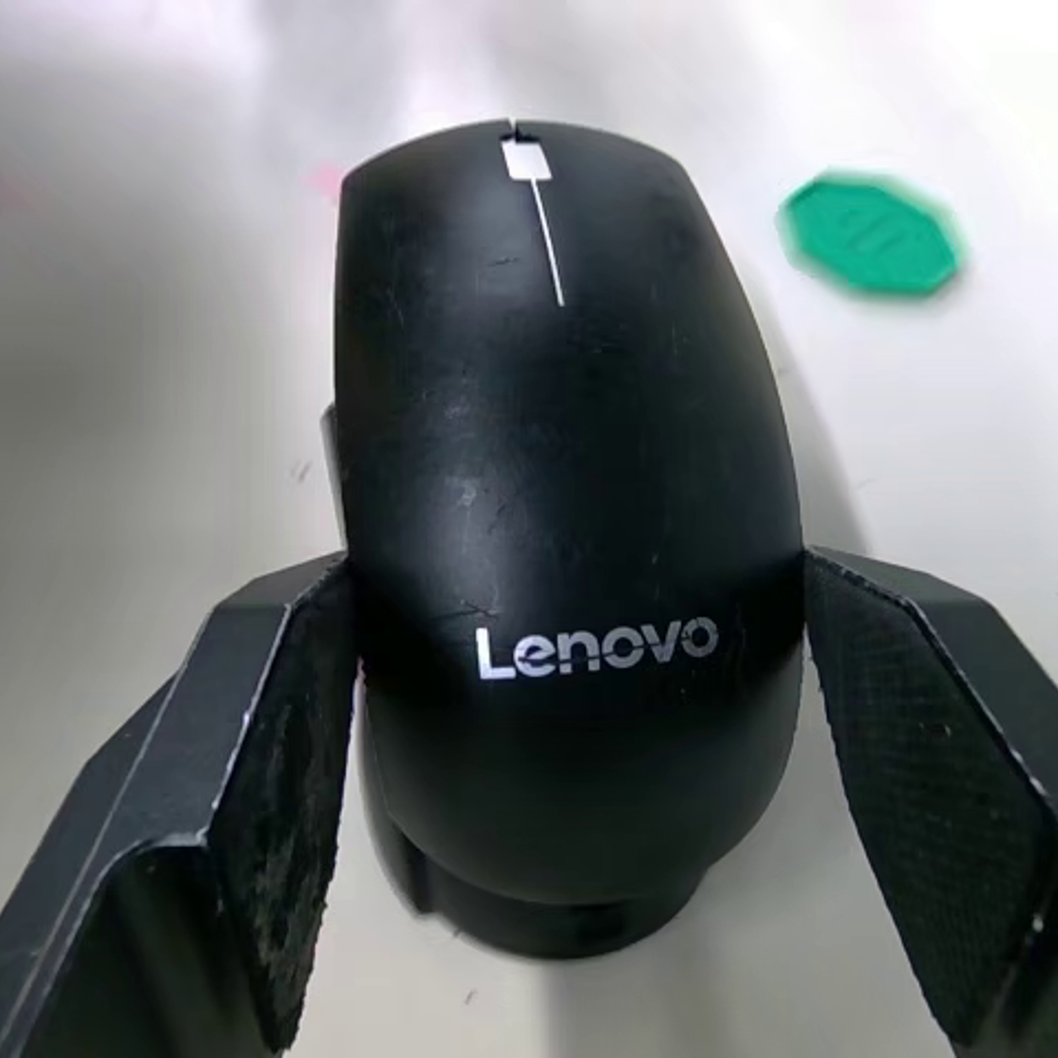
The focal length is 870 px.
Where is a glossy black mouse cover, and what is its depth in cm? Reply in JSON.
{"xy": [563, 446], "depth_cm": 9.1}
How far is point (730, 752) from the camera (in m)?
0.090
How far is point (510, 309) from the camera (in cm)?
9.8
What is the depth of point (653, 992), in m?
0.119
